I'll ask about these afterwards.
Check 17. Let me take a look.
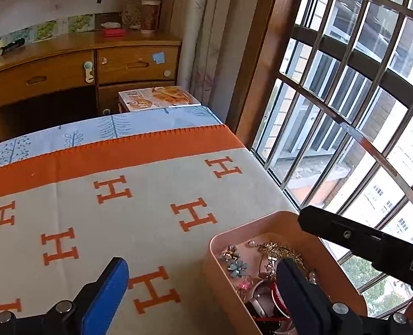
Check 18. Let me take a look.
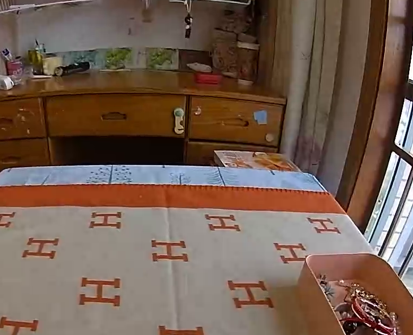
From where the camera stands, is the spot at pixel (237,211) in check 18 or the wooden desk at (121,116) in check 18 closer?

the spot at pixel (237,211) in check 18

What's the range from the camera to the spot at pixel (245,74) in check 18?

131.2 cm

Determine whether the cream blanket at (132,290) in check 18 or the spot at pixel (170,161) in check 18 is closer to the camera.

the cream blanket at (132,290) in check 18

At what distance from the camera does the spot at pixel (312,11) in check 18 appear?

100.7 cm

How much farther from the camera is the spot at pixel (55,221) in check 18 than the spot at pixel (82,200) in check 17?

18.8 cm

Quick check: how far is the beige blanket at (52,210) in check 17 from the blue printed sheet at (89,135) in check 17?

17.1 cm

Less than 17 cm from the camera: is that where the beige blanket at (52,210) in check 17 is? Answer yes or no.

no

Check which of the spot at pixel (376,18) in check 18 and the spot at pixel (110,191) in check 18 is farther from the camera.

the spot at pixel (376,18) in check 18

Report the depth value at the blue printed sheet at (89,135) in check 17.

37.6 cm

